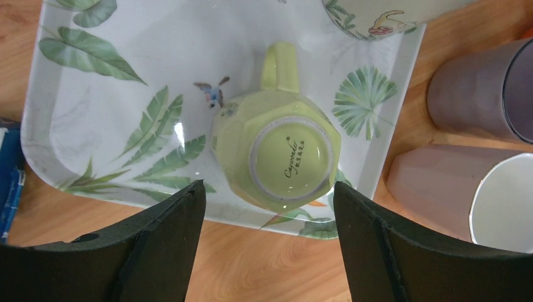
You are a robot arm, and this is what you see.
> If each object's y is its pixel distance from the top edge of the image, which is nearer zero, the yellow-green mug at (276,136) or the handle at (280,68)?
the handle
> In a coordinate system for this image where y increases upward, would the handle at (280,68) get a lower y value than the yellow-green mug at (276,136)?
no
